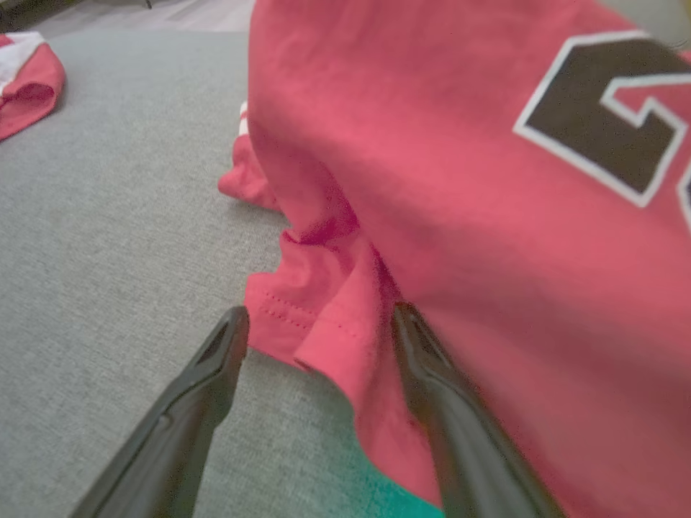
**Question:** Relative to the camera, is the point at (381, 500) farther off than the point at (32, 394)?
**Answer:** nope

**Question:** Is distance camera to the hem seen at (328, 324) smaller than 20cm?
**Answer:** yep

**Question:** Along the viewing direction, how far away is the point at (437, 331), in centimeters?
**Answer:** about 10.0cm

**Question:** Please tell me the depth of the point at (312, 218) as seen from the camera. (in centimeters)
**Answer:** about 12.0cm

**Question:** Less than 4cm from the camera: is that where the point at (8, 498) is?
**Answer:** nope

